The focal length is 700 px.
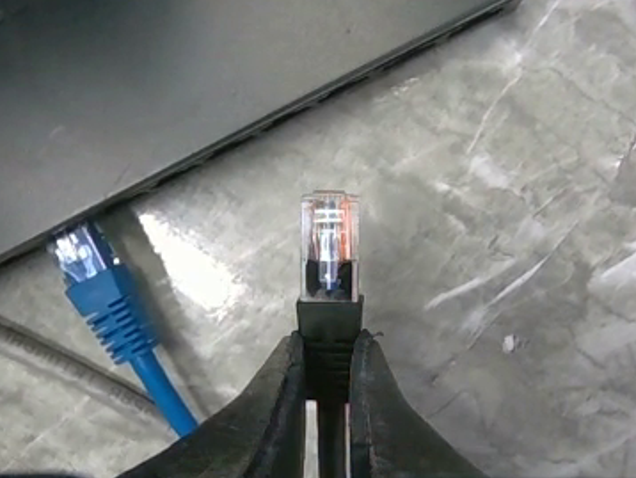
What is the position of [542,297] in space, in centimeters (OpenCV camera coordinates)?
(5.6, 1.5, 17.0)

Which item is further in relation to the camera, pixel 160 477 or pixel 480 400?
pixel 480 400

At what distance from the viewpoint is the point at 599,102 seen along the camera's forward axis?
0.164m

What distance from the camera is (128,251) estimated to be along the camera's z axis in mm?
182

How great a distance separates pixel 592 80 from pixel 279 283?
0.090 meters

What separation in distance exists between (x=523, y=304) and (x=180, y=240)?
88mm

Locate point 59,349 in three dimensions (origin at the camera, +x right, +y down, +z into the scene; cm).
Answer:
(-6.8, 2.9, 18.7)

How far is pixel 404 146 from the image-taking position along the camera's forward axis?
0.560 ft

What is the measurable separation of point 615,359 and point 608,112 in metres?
0.060

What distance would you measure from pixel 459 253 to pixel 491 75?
0.142ft

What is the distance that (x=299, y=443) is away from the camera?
0.288 feet

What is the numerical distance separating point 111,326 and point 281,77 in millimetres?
70

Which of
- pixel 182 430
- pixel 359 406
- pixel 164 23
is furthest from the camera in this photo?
pixel 182 430

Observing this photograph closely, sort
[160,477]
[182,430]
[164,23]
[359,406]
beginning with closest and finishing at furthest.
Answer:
1. [160,477]
2. [359,406]
3. [164,23]
4. [182,430]

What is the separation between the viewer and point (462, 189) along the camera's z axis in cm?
17.0

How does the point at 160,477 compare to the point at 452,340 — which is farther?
the point at 452,340

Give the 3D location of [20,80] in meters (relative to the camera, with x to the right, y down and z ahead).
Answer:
(-0.064, -0.034, 0.155)

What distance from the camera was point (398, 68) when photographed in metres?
0.169

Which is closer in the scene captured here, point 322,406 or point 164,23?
point 322,406

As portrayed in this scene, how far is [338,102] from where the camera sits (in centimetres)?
17.2

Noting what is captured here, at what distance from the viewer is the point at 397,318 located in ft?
0.573

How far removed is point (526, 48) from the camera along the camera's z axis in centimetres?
16.5

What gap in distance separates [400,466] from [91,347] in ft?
0.414
